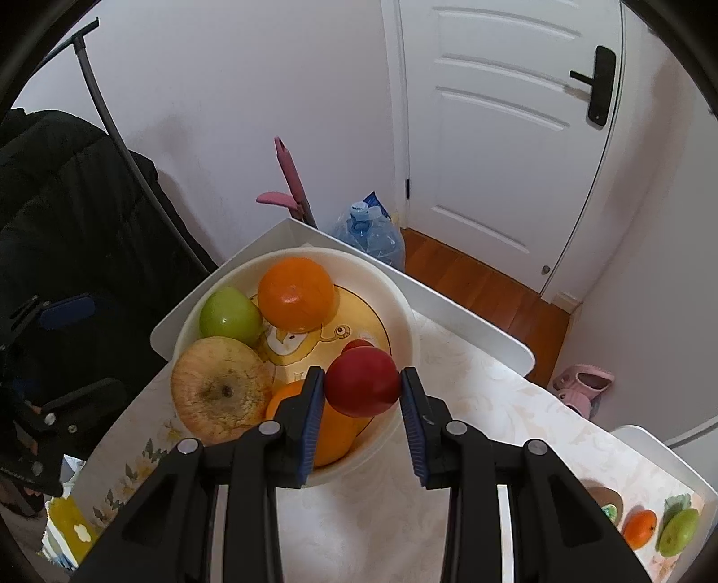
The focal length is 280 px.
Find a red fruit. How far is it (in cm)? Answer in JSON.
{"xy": [362, 383], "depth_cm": 10.4}
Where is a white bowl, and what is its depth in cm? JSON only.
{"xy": [350, 272], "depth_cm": 23.6}
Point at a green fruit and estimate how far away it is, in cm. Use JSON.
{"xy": [230, 314], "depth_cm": 19.0}
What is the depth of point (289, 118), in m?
0.630
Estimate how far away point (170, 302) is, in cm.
45.0
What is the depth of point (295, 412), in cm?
8.4
